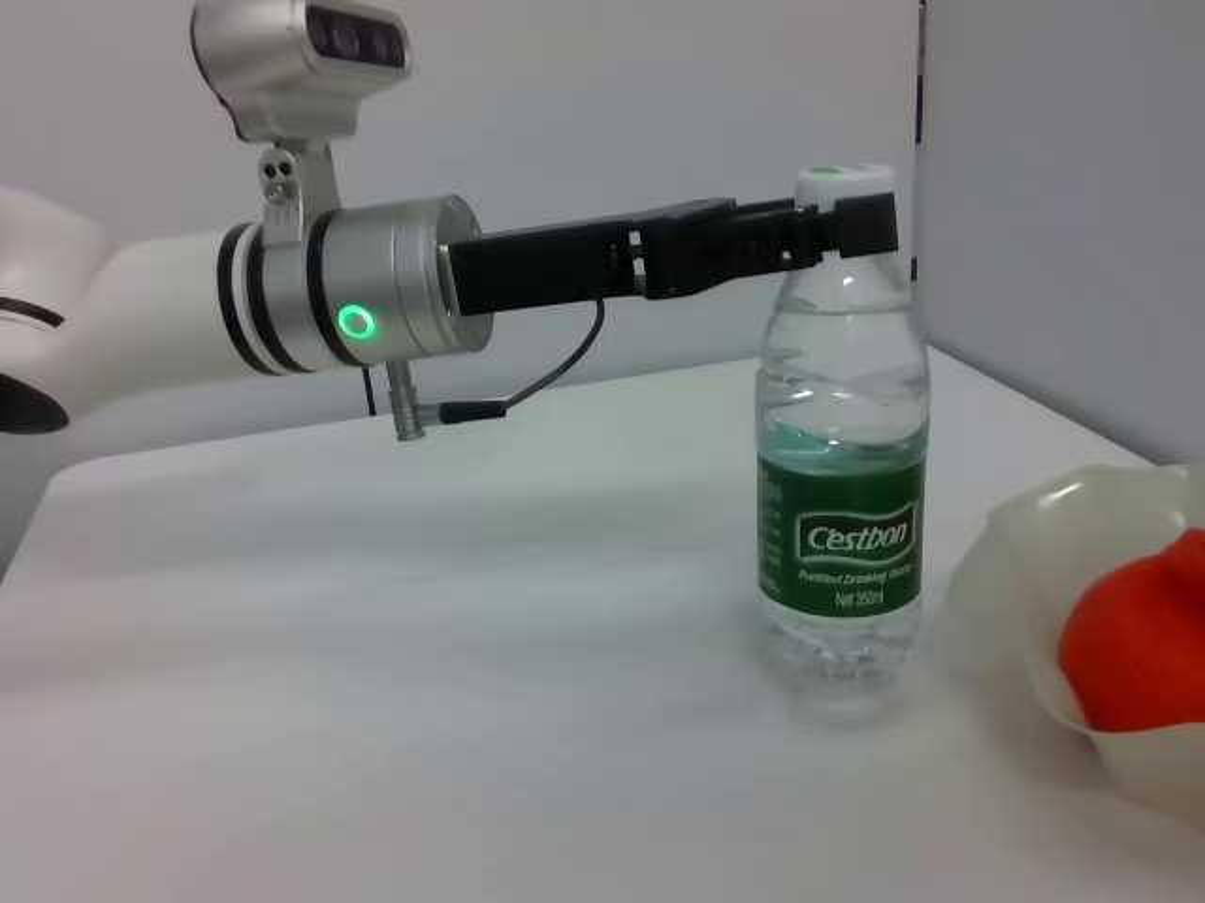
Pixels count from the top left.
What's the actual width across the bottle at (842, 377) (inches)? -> Approximately 2.2 inches
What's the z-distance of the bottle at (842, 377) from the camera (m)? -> Approximately 0.374 metres
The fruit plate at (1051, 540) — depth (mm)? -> Approximately 459 millimetres
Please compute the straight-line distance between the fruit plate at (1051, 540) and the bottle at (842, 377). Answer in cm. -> Approximately 14.4 centimetres
